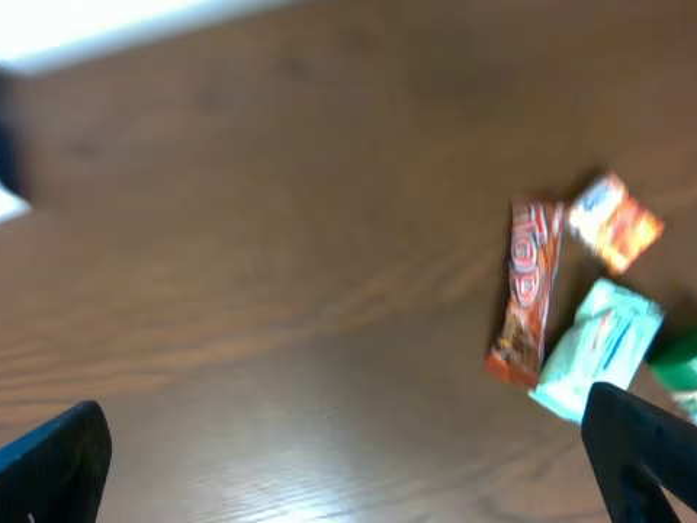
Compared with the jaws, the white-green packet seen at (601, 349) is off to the right.
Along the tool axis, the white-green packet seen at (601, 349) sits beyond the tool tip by 26 centimetres.
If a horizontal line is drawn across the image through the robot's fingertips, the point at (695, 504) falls below it.
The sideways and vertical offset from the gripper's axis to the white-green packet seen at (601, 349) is 23 centimetres right and 16 centimetres down.
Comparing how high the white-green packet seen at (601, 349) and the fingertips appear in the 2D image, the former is higher.
